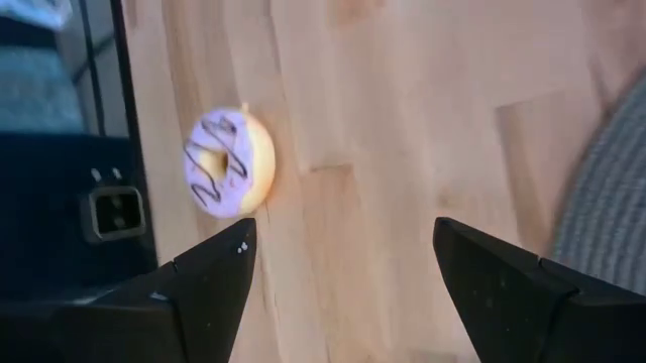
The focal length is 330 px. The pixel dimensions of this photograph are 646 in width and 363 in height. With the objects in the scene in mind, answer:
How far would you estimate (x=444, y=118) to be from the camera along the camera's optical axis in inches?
7.39

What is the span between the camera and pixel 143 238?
325mm

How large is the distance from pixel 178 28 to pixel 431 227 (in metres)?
0.277

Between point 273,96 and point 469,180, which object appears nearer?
point 469,180

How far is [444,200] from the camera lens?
0.190 metres

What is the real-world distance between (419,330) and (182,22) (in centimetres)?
31.4

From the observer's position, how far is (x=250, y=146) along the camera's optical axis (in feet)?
0.749

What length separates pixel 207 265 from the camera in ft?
0.237

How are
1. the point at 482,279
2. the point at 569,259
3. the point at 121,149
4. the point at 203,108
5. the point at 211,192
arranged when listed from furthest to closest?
the point at 121,149 → the point at 203,108 → the point at 211,192 → the point at 569,259 → the point at 482,279

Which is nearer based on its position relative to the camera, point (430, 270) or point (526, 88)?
point (526, 88)

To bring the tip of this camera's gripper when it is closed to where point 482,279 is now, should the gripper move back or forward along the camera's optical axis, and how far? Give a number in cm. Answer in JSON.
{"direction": "back", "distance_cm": 2.8}

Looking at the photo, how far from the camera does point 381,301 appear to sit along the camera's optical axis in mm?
212

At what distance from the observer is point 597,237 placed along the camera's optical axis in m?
0.155

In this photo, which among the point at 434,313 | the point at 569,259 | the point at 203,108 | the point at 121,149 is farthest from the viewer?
the point at 121,149

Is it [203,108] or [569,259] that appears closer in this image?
[569,259]

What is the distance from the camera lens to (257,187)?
23.1 centimetres

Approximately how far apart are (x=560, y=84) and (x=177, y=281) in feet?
0.614

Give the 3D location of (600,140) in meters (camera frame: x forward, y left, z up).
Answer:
(0.153, -0.132, 0.019)

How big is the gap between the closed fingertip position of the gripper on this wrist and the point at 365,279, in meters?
0.119

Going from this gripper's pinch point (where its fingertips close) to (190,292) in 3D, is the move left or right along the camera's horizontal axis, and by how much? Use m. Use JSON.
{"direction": "left", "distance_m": 0.036}

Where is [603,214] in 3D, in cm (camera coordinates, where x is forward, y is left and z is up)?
(15.4, -13.3, -1.5)

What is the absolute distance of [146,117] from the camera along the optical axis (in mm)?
327

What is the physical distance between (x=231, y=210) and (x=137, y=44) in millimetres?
220

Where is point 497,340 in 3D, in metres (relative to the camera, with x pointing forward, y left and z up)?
(0.077, -0.042, -0.037)

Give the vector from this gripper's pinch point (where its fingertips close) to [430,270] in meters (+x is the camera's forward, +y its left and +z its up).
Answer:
(0.086, -0.055, -0.034)

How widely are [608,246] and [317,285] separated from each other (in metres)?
0.167

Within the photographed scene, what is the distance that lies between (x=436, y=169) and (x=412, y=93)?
0.048 meters
